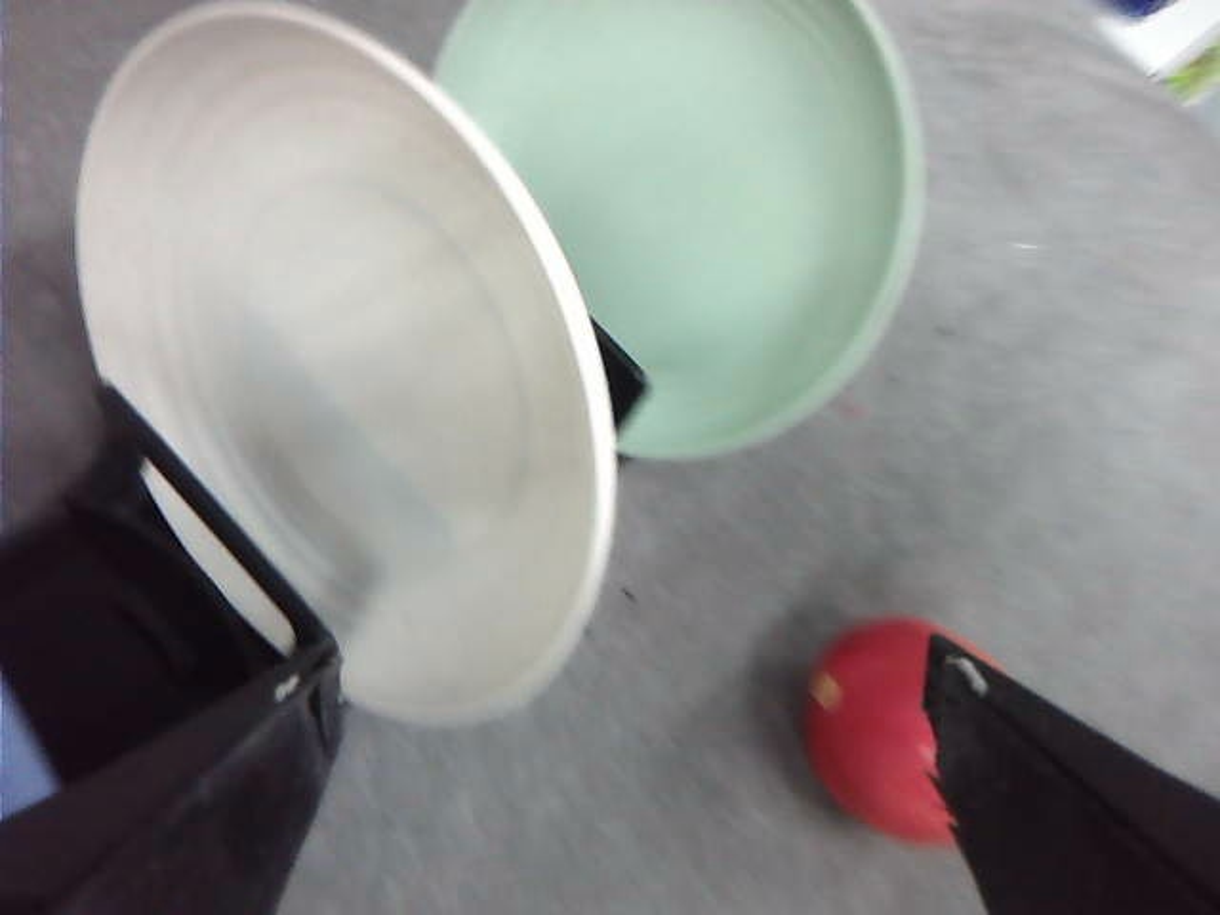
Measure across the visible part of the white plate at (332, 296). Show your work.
Actual span ≈ 20.1 cm
Edge pixels: (136, 51), (581, 627)
Span in pixels = √((581 − 136)² + (627 − 51)²) = 728 px
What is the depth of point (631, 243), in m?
0.37
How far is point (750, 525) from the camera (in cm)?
40.2
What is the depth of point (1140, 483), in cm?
48.5
